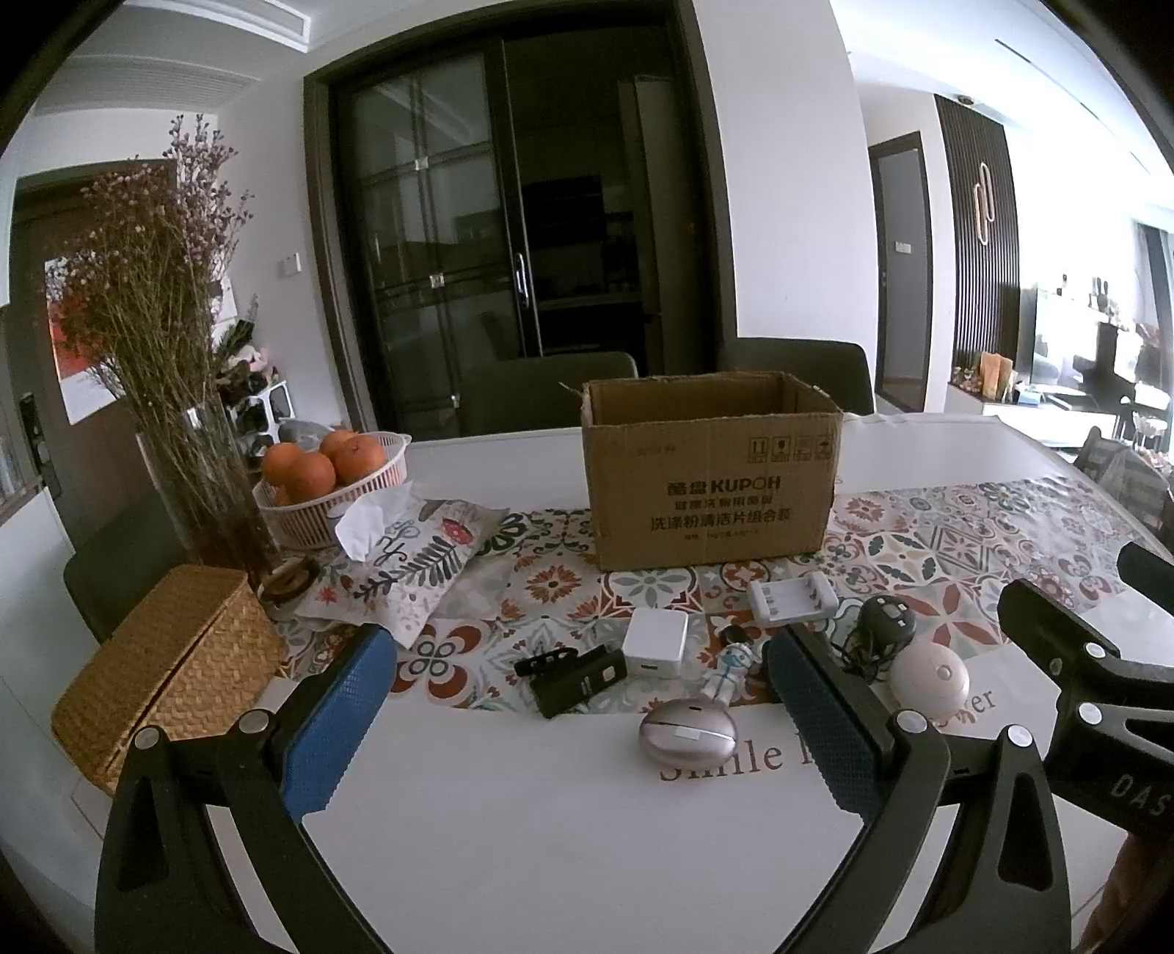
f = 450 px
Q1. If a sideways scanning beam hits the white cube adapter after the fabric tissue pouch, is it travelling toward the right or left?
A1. Right

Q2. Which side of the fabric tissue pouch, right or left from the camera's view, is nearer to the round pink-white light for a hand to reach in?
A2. Right

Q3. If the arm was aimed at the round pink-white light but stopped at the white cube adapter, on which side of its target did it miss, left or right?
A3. Left

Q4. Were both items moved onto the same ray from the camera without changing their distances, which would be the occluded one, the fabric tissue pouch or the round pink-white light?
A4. The fabric tissue pouch

